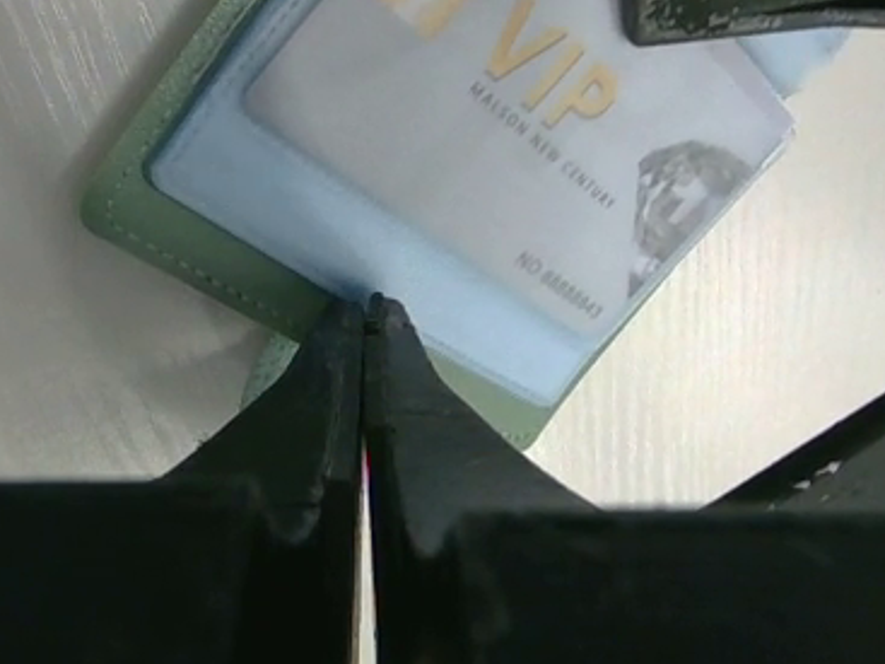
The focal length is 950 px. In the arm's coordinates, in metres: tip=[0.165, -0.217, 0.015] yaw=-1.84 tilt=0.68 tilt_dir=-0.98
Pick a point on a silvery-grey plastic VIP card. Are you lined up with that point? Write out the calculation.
Silvery-grey plastic VIP card: at (461, 78)
Spot straight below the gripper: (350, 308)
Offset right in the picture ≈ 0.014 m
Offset up in the picture ≈ 0.039 m
Picture right, in the arm's axes = (cos(yaw), sin(yaw)) = (cos(-1.84), sin(-1.84)) = (-0.266, -0.964)
Picture up, in the arm's axes = (-sin(yaw), cos(yaw)) = (0.964, -0.266)
Move = offset right × picture right + offset up × picture up = 0.014 × (-0.266, -0.964) + 0.039 × (0.964, -0.266) = (0.034, -0.024) m
Goal = tip + move = (0.165, -0.217) + (0.034, -0.024) = (0.199, -0.241) m
Length of the move = √(0.034² + (-0.024)²) = 0.042 m
Lined up (within 0.02 m)? 0.042 ≥ 0.02, so no
